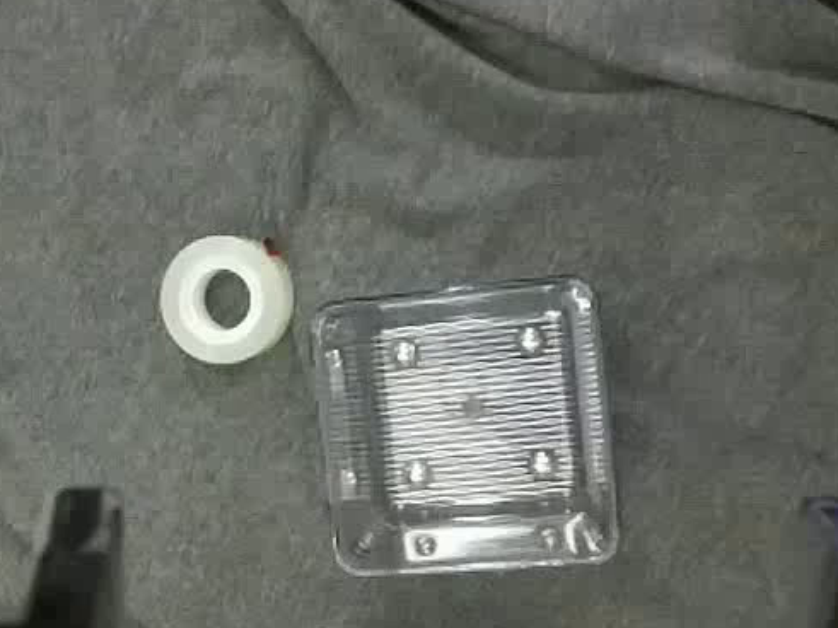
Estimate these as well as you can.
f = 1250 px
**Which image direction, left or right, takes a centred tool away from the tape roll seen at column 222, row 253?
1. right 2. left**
1.

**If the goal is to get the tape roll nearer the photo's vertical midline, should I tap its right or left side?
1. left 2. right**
1.

